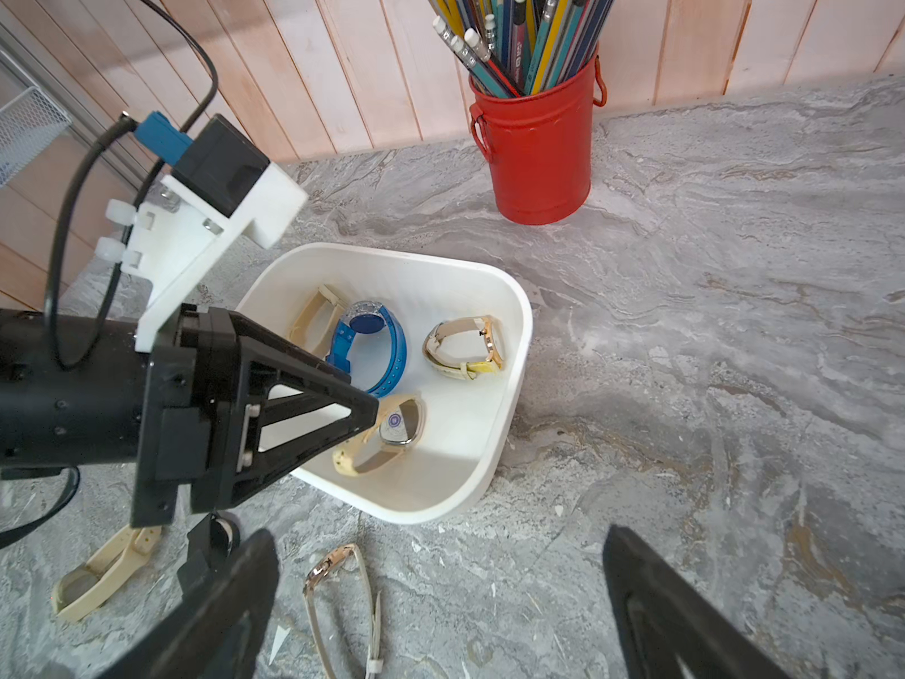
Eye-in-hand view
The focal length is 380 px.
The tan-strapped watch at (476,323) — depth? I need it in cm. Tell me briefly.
Depth: 30.5 centimeters.
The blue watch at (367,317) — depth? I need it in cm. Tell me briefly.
Depth: 32.4 centimeters.
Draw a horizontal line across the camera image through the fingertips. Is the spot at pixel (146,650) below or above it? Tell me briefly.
The spot at pixel (146,650) appears below the fingertips in the camera image.
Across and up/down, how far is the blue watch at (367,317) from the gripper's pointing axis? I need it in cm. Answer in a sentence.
In the end effector's frame, pointing the fingers straight at the blue watch at (367,317) calls for a shift of 6.9 centimeters to the left and 4.4 centimeters down.
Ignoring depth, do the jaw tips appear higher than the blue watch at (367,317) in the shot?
No.
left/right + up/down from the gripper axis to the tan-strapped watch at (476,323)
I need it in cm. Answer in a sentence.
Shift 2.3 centimeters to the right and 4.1 centimeters down.
